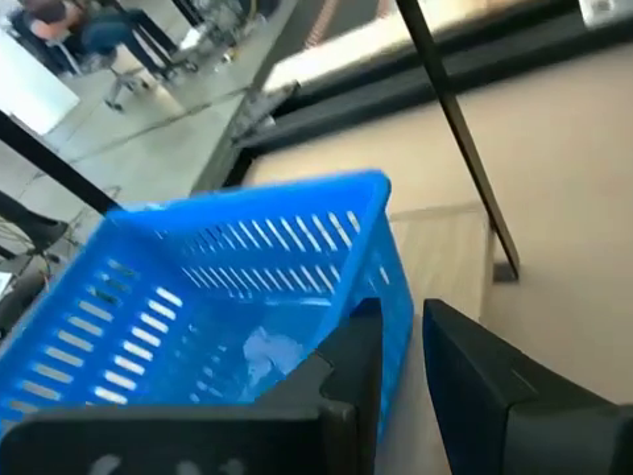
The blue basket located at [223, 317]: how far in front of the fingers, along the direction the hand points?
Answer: 9.9 cm
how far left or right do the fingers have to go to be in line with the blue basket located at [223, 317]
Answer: 8.4 cm to the left
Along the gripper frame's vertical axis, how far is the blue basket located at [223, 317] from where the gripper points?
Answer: 5.8 cm down
